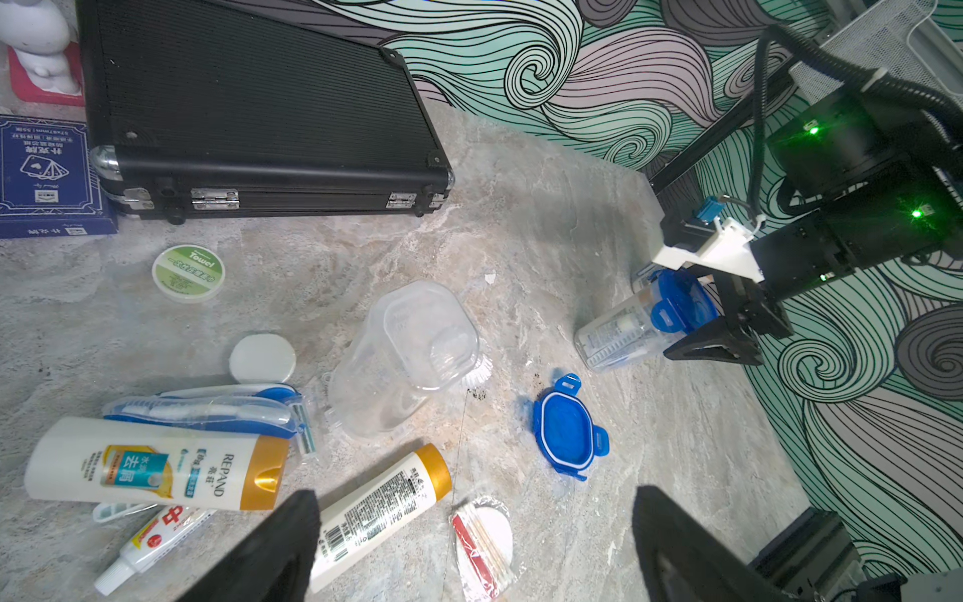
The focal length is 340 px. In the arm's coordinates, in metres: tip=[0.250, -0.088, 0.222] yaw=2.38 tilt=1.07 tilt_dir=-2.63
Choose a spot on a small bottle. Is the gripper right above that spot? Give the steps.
Small bottle: pixel (380, 500)
Spot straight below the gripper: (348, 511)
Gap right in the image ≈ 0.023 m
Gap up in the image ≈ 0.007 m
Image right, in the arm's axes = (cos(yaw), sin(yaw)) = (cos(2.38), sin(2.38)) = (-0.724, 0.690)
Image up, in the arm's axes = (-sin(yaw), cos(yaw)) = (-0.690, -0.724)
Move = gap right · image right + gap up · image up = 0.023 · (-0.724, 0.690) + 0.007 · (-0.690, -0.724) = (-0.021, 0.011) m
Target = tip + move = (0.250, -0.088) + (-0.021, 0.011) = (0.229, -0.077) m
Distance to move = √((-0.021)² + 0.011²) = 0.024 m
Lined up (within 0.02 m)? 0.024 ≥ 0.02, so no
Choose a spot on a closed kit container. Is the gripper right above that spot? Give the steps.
Closed kit container: pixel (619, 331)
Spot straight below the gripper: (348, 511)
Gap right in the image ≈ 0.274 m
Gap up in the image ≈ 0.175 m
Image right, in the arm's axes = (cos(yaw), sin(yaw)) = (cos(2.38), sin(2.38)) = (-0.724, 0.690)
Image up, in the arm's axes = (-sin(yaw), cos(yaw)) = (-0.690, -0.724)
Move = gap right · image right + gap up · image up = 0.274 · (-0.724, 0.690) + 0.175 · (-0.690, -0.724) = (-0.319, 0.062) m
Target = tip + move = (0.250, -0.088) + (-0.319, 0.062) = (-0.069, -0.026) m
Distance to move = √((-0.319)² + 0.062²) = 0.325 m
Lined up (within 0.02 m)? 0.325 ≥ 0.02, so no
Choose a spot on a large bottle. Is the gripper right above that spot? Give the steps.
Large bottle: pixel (157, 468)
Spot straight below the gripper: (348, 511)
Gap right in the image ≈ -0.116 m
Gap up in the image ≈ 0.020 m
Image right, in the arm's axes = (cos(yaw), sin(yaw)) = (cos(2.38), sin(2.38)) = (-0.724, 0.690)
Image up, in the arm's axes = (-sin(yaw), cos(yaw)) = (-0.690, -0.724)
Move = gap right · image right + gap up · image up = -0.116 · (-0.724, 0.690) + 0.020 · (-0.690, -0.724) = (0.070, -0.095) m
Target = tip + move = (0.250, -0.088) + (0.070, -0.095) = (0.320, -0.183) m
Distance to move = √(0.070² + (-0.095)²) = 0.118 m
Lined up (within 0.02 m)? 0.118 ≥ 0.02, so no
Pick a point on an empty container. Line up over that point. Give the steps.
Empty container: pixel (406, 354)
Spot straight below the gripper: (348, 511)
Gap right in the image ≈ 0.000 m
Gap up in the image ≈ 0.073 m
Image right, in the arm's axes = (cos(yaw), sin(yaw)) = (cos(2.38), sin(2.38)) = (-0.724, 0.690)
Image up, in the arm's axes = (-sin(yaw), cos(yaw)) = (-0.690, -0.724)
Move = gap right · image right + gap up · image up = 0.000 · (-0.724, 0.690) + 0.073 · (-0.690, -0.724) = (-0.050, -0.053) m
Target = tip + move = (0.250, -0.088) + (-0.050, -0.053) = (0.200, -0.141) m
Distance to move = √((-0.050)² + (-0.053)²) = 0.073 m
Lined up already (within 0.02 m)? 0.073 ≥ 0.02, so no
